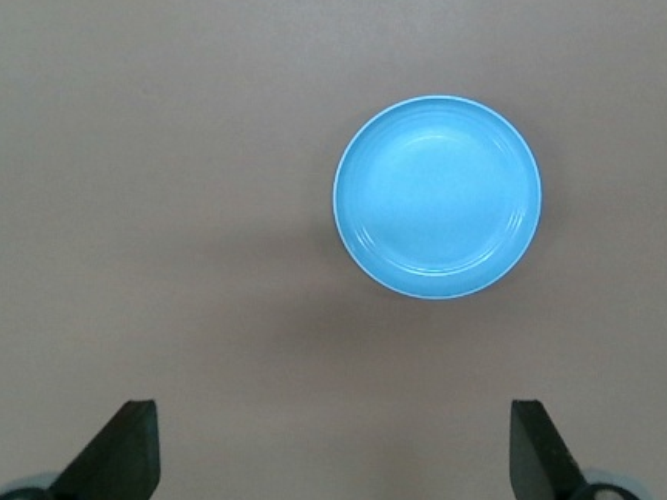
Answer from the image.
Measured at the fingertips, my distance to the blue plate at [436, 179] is 0.432 m.
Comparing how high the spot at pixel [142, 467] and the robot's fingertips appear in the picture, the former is lower.
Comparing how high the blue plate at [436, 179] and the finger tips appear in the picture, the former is higher.
